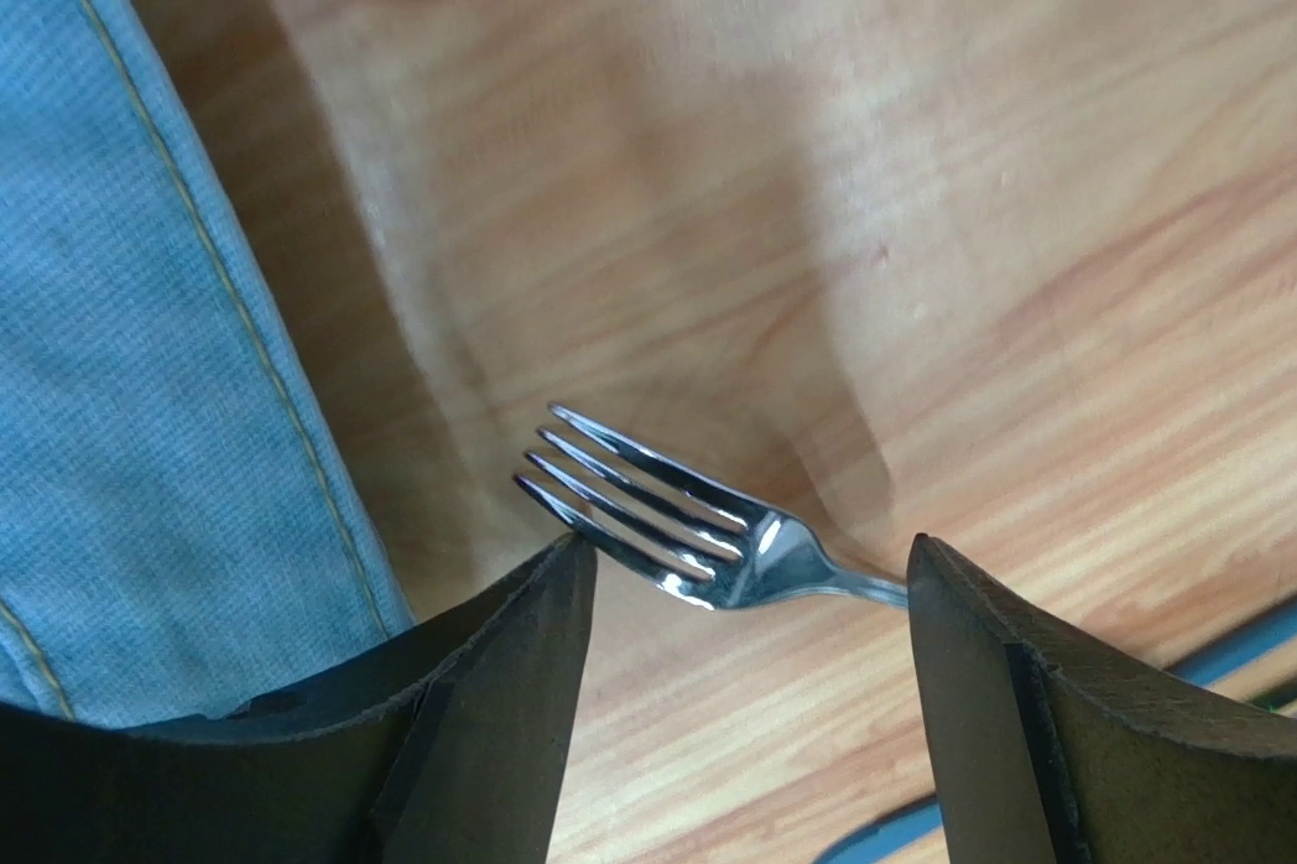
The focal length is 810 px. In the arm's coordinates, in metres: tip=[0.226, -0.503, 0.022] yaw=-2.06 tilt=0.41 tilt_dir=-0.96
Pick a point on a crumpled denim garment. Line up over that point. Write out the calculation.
Crumpled denim garment: pixel (120, 371)
Where the gripper would land: (747, 544)
Gap right in the image ≈ -0.077 m
Gap up in the image ≈ 0.054 m
Image right, in the arm's axes = (cos(yaw), sin(yaw)) = (cos(-2.06), sin(-2.06)) = (-0.470, -0.883)
Image up, in the arm's axes = (-sin(yaw), cos(yaw)) = (0.883, -0.470)
Move = gap right * image right + gap up * image up = -0.077 * (-0.470, -0.883) + 0.054 * (0.883, -0.470) = (0.084, 0.043) m
New position = tip + move = (0.226, -0.503) + (0.084, 0.043) = (0.310, -0.460) m
Distance to move = sqrt(0.084^2 + 0.043^2) = 0.094 m
Lined up already (within 0.02 m)? 0.094 >= 0.02, so no
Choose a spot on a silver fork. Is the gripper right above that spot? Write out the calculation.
Silver fork: pixel (668, 529)
Where the gripper would land: (747, 544)
Gap right in the image ≈ -0.014 m
Gap up in the image ≈ 0.004 m
Image right, in the arm's axes = (cos(yaw), sin(yaw)) = (cos(-2.06), sin(-2.06)) = (-0.470, -0.883)
Image up, in the arm's axes = (-sin(yaw), cos(yaw)) = (0.883, -0.470)
Move = gap right * image right + gap up * image up = -0.014 * (-0.470, -0.883) + 0.004 * (0.883, -0.470) = (0.010, 0.010) m
New position = tip + move = (0.226, -0.503) + (0.010, 0.010) = (0.236, -0.493) m
Distance to move = sqrt(0.010^2 + 0.010^2) = 0.014 m
Lined up (within 0.02 m)? 0.014 < 0.02, so yes
